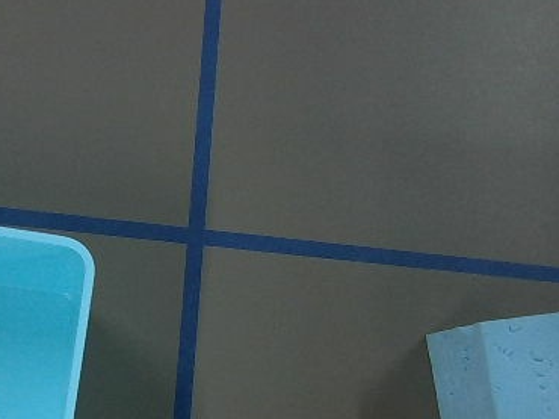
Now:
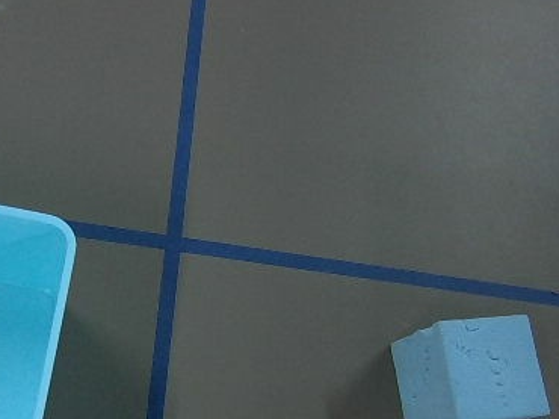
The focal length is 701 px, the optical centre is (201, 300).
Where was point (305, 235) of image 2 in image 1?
[336, 221]
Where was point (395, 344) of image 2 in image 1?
[430, 336]
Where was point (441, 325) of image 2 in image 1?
[483, 326]
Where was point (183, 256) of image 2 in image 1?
[207, 250]
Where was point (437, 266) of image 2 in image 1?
[476, 250]
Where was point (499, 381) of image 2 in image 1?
[543, 384]
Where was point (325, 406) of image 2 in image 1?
[358, 403]
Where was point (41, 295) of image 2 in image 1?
[60, 298]
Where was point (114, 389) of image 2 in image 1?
[139, 394]
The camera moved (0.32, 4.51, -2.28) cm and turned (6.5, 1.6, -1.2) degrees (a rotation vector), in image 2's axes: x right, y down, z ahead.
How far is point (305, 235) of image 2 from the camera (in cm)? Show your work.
Match in image 1: (336, 221)
Lens distortion: small
With the camera's turn undone = (336, 221) rotated by (-6.5, -1.6, 1.2) degrees = (316, 304)
Disparity in y = 304 − 235 = 69 px
Pixels from centre = 304 − 300 = 4 px
Depth = (focal length × move down − pixels from centre × move ahead) / disparity = (701 × 4.51 − 4 × (-2.28)) / 69 = (3161.51 − (-9.12)) / 69 = 3170.63 / 69 = 46.0 cm
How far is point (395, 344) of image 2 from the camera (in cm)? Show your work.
Match in image 1: (430, 336)
Lens distortion: small
With the camera's turn undone = (430, 336) rotated by (-6.5, -1.6, 1.2) degrees = (410, 421)
Disparity in y = 421 − 344 = 77 px
Pixels from centre = 421 − 300 = 121 px
Depth = (focal length × move down − pixels from centre × move ahead) / disparity = (701 × 4.51 − 121 × (-2.28)) / 77 = (3161.51 − (-275.88)) / 77 = 3437.39 / 77 = 44.6 cm
